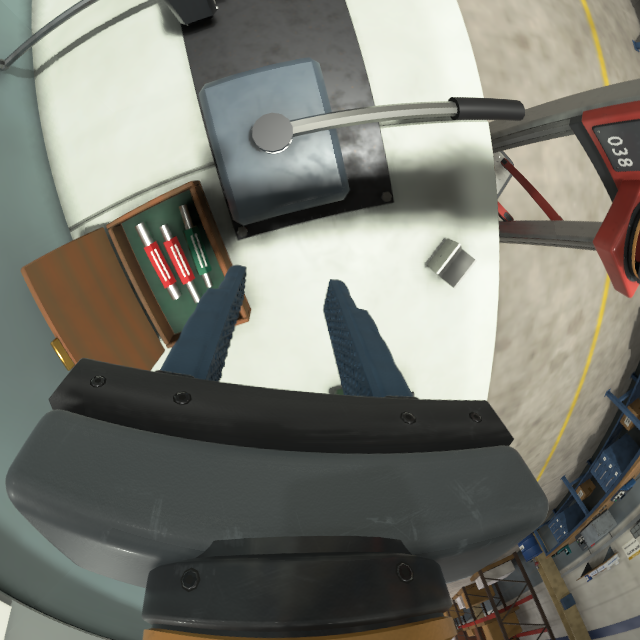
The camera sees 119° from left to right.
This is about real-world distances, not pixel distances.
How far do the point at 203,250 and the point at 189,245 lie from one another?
2.2 cm

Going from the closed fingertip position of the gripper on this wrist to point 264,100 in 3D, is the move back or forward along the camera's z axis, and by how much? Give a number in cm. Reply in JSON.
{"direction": "forward", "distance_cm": 6.2}

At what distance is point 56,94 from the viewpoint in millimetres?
268

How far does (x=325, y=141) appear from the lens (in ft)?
0.98

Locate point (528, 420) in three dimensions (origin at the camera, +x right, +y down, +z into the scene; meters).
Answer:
(1.826, 0.880, 2.163)

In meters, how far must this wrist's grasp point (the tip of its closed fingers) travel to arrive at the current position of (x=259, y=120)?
0.18

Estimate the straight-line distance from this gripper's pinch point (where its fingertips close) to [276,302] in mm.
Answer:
285

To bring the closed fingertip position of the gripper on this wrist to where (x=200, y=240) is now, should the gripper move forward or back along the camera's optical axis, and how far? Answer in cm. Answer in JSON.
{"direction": "forward", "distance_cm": 20.1}

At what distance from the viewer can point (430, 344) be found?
22.07 inches

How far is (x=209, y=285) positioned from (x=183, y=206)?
12.3 centimetres

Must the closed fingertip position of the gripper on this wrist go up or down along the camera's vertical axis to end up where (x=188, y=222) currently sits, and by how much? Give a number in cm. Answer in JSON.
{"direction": "up", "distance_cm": 11.6}

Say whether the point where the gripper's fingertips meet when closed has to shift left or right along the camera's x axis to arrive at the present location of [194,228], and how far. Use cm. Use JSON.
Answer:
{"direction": "left", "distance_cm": 15.3}

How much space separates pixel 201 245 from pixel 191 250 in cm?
1.6

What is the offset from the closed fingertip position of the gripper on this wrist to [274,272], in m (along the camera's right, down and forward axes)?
(-0.047, -0.052, 0.258)

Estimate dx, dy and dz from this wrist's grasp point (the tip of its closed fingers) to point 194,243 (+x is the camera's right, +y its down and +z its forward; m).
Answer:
(-0.154, -0.087, 0.194)

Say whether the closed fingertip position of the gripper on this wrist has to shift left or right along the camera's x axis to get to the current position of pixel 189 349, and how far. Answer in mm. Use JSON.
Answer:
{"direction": "left", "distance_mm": 23}

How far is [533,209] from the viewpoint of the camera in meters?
1.32

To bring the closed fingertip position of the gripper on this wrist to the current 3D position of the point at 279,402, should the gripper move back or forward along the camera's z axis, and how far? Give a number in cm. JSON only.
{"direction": "back", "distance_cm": 13.1}

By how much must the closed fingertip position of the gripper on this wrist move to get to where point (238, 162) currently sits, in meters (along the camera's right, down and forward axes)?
(-0.066, -0.151, 0.092)

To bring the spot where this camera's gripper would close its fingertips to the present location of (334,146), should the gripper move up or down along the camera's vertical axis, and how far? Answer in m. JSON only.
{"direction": "up", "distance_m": 0.171}
